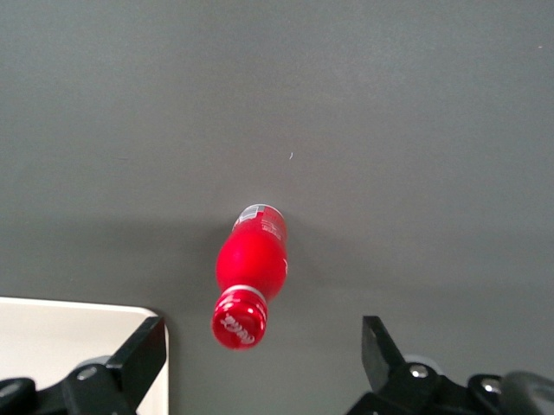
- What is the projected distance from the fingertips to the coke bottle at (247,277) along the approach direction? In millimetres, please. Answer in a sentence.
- Along where the gripper points, the separation between its tips and the coke bottle at (247,277) is 44 mm.
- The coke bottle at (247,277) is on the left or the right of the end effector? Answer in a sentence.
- The lateral correction needed for the coke bottle at (247,277) is to the left.
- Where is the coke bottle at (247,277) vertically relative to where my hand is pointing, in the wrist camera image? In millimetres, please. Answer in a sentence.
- For the arm to point straight at the coke bottle at (247,277), its up/down shift in the gripper's own frame is 7 mm up.
